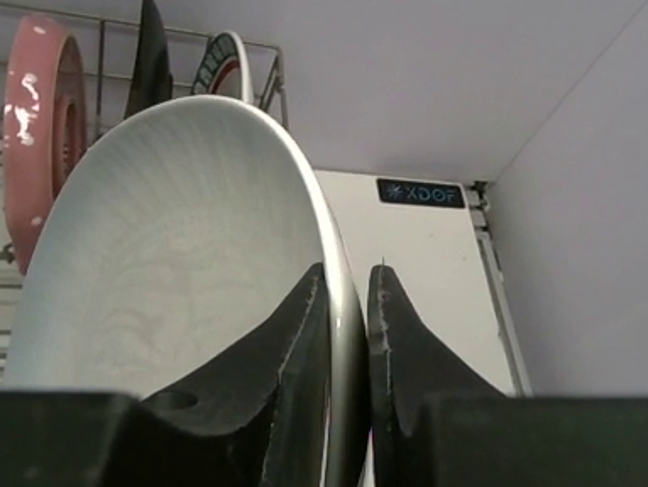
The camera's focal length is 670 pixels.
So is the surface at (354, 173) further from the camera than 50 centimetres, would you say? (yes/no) Yes
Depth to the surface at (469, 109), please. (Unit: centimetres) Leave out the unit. 69.1
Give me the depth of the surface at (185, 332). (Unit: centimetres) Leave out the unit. 24.2
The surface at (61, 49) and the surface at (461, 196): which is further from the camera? surface at (461, 196)
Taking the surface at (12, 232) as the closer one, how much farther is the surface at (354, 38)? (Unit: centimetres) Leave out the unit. 15.6
